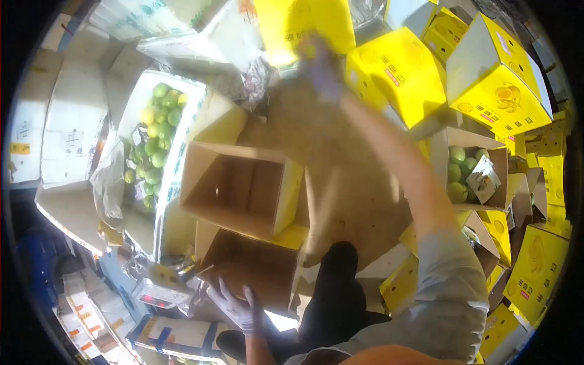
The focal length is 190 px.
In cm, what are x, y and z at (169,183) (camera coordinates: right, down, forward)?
(-32.7, 1.0, 41.4)

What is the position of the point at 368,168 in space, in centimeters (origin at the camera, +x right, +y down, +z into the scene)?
(26.2, -3.8, 61.0)

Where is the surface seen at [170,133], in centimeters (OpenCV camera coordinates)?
(-40.5, -15.3, 51.0)

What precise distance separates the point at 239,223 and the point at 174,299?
0.38 meters

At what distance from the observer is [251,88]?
64.6 cm

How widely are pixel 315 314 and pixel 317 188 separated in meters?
0.42

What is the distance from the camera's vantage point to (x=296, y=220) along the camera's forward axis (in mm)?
626

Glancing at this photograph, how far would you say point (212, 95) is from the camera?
1.409ft

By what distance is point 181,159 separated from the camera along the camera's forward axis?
42.7cm

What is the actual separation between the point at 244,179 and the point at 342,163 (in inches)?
13.82

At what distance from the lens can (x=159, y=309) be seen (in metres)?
0.62

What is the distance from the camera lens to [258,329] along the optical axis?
1.001ft

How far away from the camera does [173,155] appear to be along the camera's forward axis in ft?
1.34

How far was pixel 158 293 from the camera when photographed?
32.0 centimetres

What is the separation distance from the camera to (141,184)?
53.4 centimetres

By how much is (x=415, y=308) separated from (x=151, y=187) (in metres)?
0.75

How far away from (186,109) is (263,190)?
38.9cm
